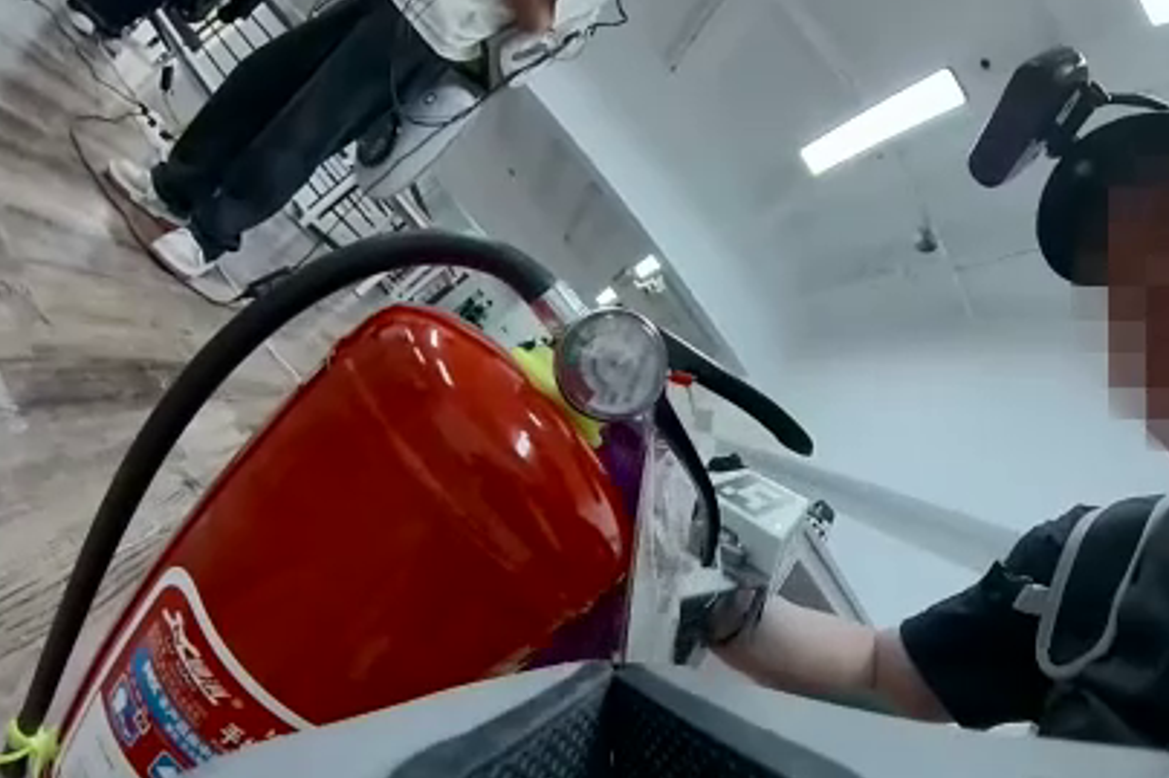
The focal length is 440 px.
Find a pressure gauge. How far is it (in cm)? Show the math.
Pixel: (609, 360)
Edge pixels: (554, 364), (666, 364)
Span in pixels = 666 - 554 = 112 px
Real span ≈ 3.6 cm
Depth = focal length * real span / span in pixels = 440 * 3.6 / 112 = 14.1 cm
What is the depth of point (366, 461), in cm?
10.7
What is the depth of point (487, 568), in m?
0.117
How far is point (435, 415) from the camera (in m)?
0.111
